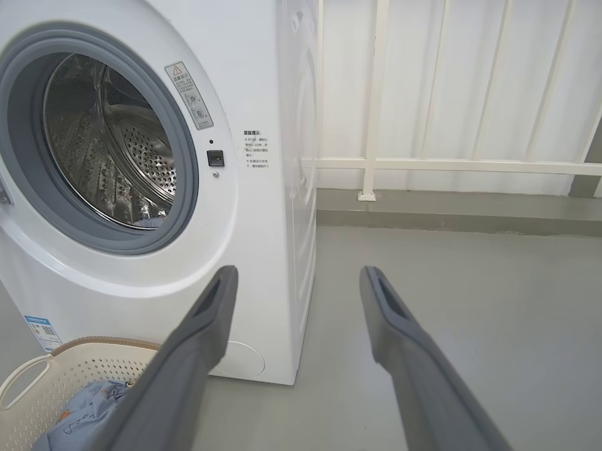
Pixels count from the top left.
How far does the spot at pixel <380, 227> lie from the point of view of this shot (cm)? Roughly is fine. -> 124 centimeters.
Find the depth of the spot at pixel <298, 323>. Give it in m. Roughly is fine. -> 0.59 meters.
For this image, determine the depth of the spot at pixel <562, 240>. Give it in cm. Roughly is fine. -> 110 centimeters.
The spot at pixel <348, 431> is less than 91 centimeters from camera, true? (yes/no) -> Yes.
